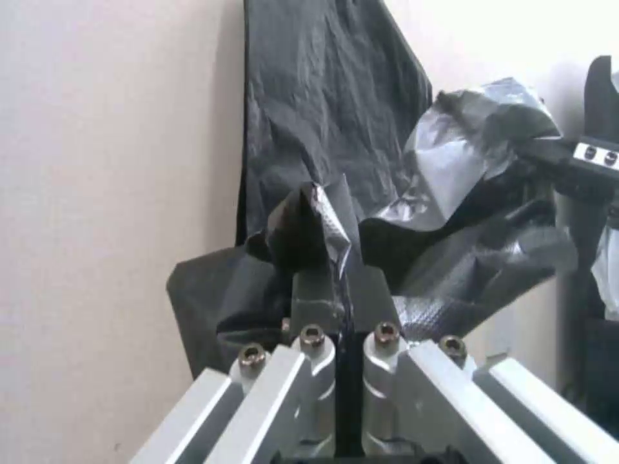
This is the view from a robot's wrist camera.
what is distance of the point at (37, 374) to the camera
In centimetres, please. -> Depth: 26.2 cm.
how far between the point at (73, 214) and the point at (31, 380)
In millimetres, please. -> It's about 109 mm.
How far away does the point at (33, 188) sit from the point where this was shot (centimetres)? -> Around 26.2 cm.
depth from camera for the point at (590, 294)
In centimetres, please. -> 56.0 cm.
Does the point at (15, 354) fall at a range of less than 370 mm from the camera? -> yes
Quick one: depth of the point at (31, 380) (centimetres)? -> 26.0 cm from the camera.
